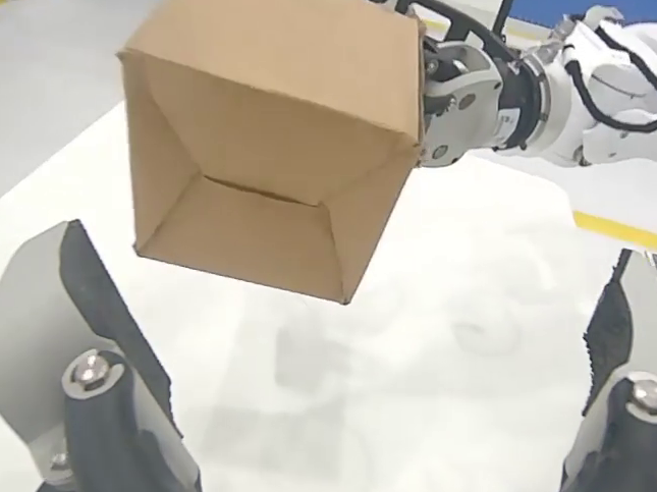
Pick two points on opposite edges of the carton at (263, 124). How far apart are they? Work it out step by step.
Actual span: about 7.7 cm
Endpoints: (124, 90), (417, 163)
Apparent span = sqrt((417 - 124)^2 + (163 - 90)^2) = 302 px
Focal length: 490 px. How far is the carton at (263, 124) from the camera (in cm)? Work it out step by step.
Depth = focal length * actual span / apparent span = 490 * 7.7 / 302 = 12.5 cm
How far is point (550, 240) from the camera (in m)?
0.595
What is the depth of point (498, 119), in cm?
29.6
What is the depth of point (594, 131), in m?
0.323
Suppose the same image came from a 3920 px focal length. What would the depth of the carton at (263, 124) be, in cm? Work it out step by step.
Depth = focal length * actual span / apparent span = 3920 * 7.7 / 302 = 99.9 cm
